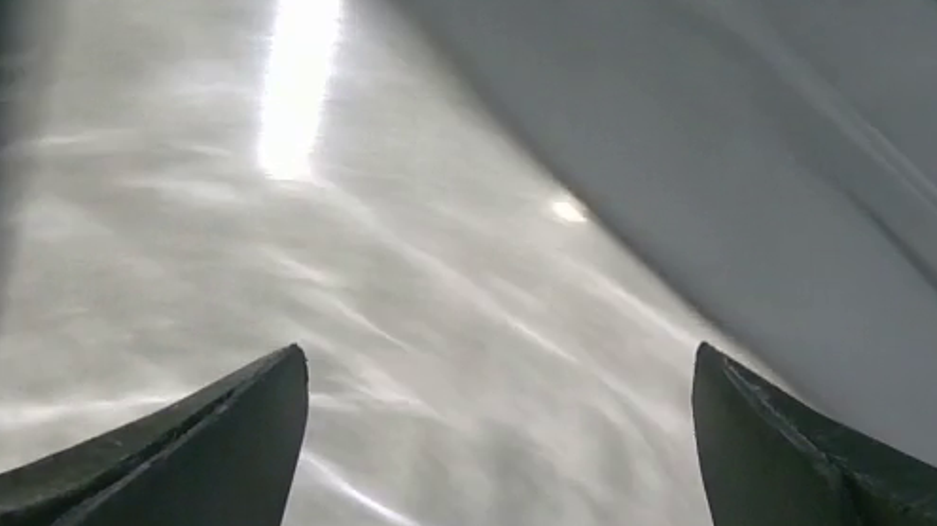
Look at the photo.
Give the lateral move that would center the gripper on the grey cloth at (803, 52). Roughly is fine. Best guess: 4 inches right.
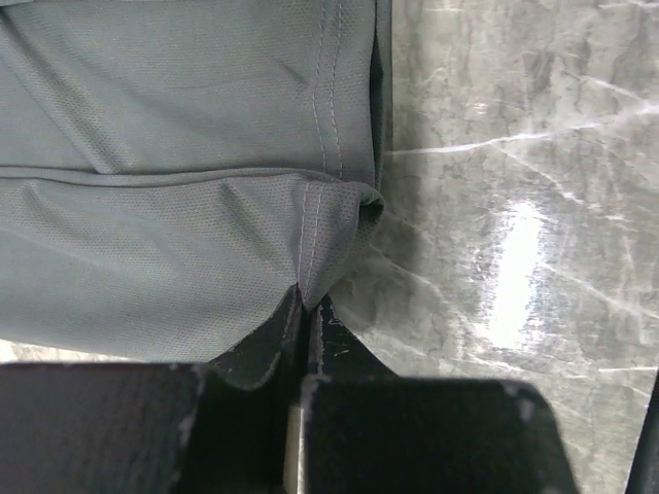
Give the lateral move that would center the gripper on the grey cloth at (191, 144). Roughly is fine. Best guess: 2 inches left.
